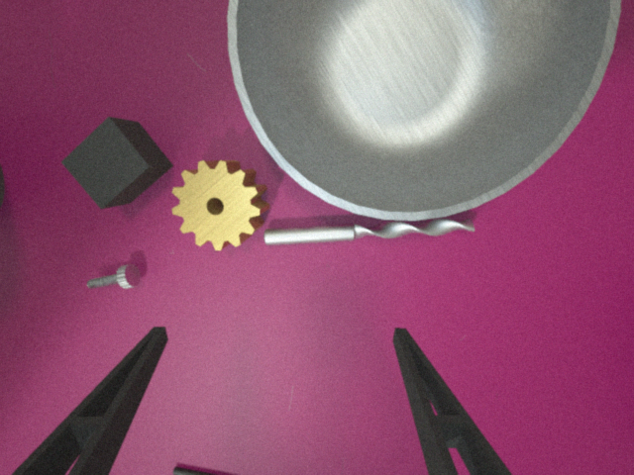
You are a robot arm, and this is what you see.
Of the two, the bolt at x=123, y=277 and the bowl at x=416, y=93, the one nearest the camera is the bowl.
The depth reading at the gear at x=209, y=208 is 15cm.
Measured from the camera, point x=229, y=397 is 19cm away.
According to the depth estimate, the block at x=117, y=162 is 15cm from the camera.
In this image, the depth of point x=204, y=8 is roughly 15cm.
